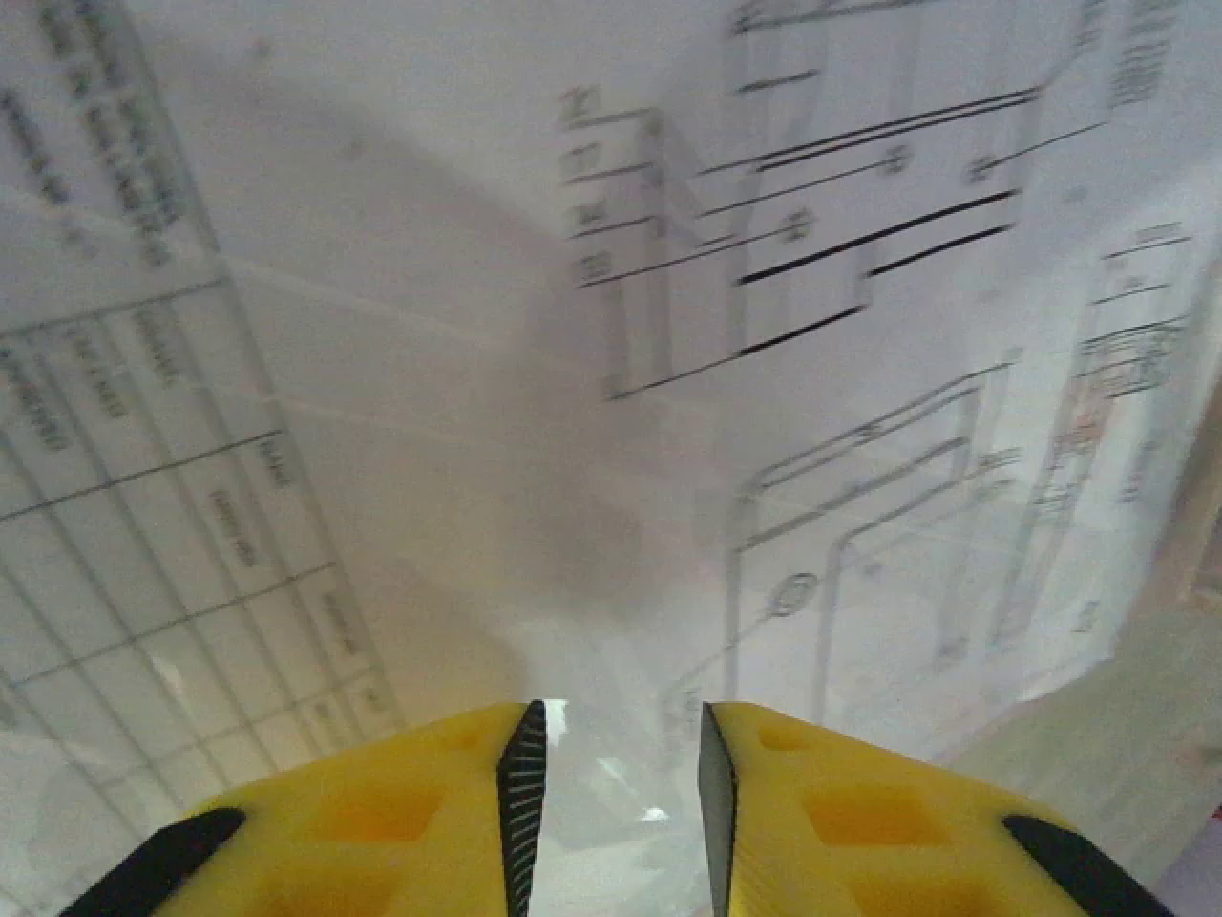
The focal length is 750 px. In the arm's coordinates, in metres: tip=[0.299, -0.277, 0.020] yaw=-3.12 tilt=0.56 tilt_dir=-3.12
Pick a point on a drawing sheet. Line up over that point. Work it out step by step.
Drawing sheet: at (638, 362)
Going straight down, the gripper lands at: (581, 645)
Gap right in the image ≈ 0.009 m
Gap up in the image ≈ 0.040 m
Image right, in the arm's axes = (cos(yaw), sin(yaw)) = (cos(-3.12), sin(-3.12)) = (-1.000, -0.022)
Image up, in the arm's axes = (-sin(yaw), cos(yaw)) = (0.022, -1.000)
Move = gap right × image right + gap up × image up = 0.009 × (-1.000, -0.022) + 0.040 × (0.022, -1.000) = (-0.008, -0.040) m
Goal = tip + move = (0.299, -0.277) + (-0.008, -0.040) = (0.291, -0.317) m
Distance to move = √((-0.008)² + (-0.040)²) = 0.041 m
Lined up before the move (within 0.02 m)? 0.041 ≥ 0.02, so no
